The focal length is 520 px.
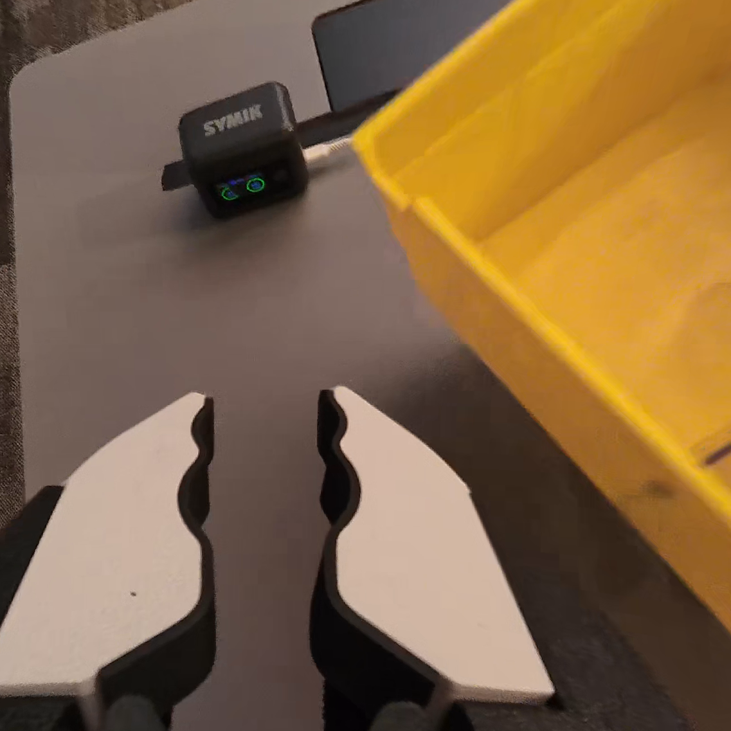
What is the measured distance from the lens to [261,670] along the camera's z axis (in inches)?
10.96

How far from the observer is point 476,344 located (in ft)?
0.736

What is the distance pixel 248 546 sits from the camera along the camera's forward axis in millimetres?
304

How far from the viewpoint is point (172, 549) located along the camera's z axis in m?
0.073

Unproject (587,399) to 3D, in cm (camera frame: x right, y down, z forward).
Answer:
(5.9, 1.1, 15.8)

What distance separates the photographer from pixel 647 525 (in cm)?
19.0

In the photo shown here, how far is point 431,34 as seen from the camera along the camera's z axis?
0.430m

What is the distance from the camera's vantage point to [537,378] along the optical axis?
0.599 ft

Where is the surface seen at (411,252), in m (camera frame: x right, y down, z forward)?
(0.015, -0.041, 0.211)

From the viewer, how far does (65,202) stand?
0.403 m

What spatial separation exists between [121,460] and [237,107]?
1.020 feet

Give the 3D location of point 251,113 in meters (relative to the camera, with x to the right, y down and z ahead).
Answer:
(-0.075, -0.155, 0.340)

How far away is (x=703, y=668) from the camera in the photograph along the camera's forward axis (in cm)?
27.6

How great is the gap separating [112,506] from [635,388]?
22.6 cm
